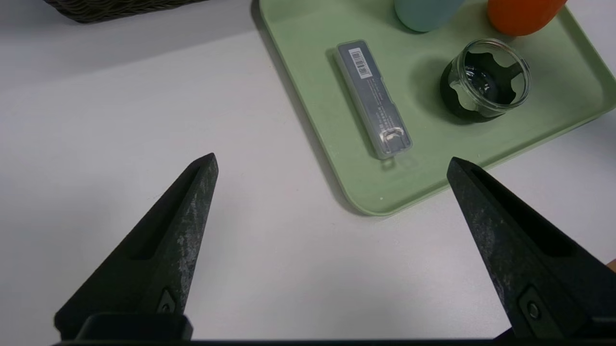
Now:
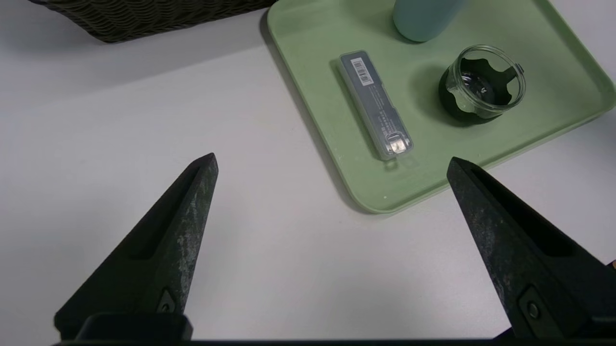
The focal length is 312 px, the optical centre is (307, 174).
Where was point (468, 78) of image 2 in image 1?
[472, 73]
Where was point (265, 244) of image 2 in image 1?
[255, 247]
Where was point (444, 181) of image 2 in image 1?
[444, 182]
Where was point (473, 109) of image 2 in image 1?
[475, 107]
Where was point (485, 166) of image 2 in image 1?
[485, 167]
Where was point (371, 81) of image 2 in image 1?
[370, 74]
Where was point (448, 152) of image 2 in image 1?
[447, 151]
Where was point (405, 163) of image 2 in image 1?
[403, 162]
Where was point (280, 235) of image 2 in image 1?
[270, 237]
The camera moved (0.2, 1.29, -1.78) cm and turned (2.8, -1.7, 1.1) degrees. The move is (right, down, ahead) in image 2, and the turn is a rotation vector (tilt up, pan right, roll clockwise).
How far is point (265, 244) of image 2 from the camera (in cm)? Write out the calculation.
In image 1: (255, 247)
Lens distortion: small
Without the rotation = (255, 247) rotated by (-2.8, 1.7, -1.1) degrees = (265, 264)
Parallax in y = 264 - 244 = 20 px
Pixels from centre = 264 - 174 = 90 px
Depth = (focal length * move down - pixels from centre * move ahead) / parallax = (312 * 1.29 - 90 * (-1.78)) / 20 = (402.48 - (-160.2)) / 20 = 562.68 / 20 = 28.1 cm
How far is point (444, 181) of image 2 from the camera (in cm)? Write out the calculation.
In image 1: (444, 182)
Lens distortion: small
Without the rotation = (444, 182) rotated by (-2.8, 1.7, -1.1) degrees = (456, 195)
Parallax in y = 195 - 181 = 14 px
Pixels from centre = 195 - 174 = 21 px
Depth = (focal length * move down - pixels from centre * move ahead) / parallax = (312 * 1.29 - 21 * (-1.78)) / 14 = (402.48 - (-37.38)) / 14 = 439.86 / 14 = 31.4 cm
